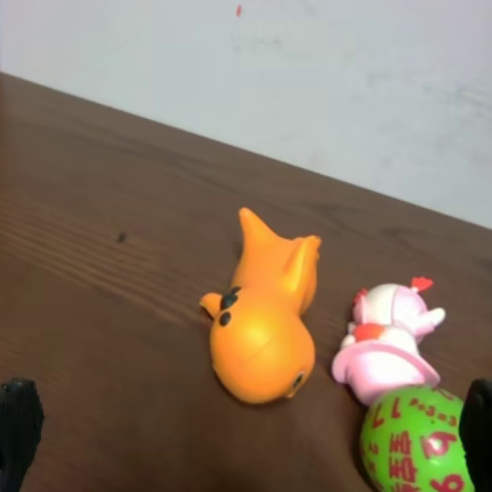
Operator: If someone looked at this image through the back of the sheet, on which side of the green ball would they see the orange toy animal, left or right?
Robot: right
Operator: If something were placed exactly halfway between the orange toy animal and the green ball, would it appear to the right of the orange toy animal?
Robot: yes
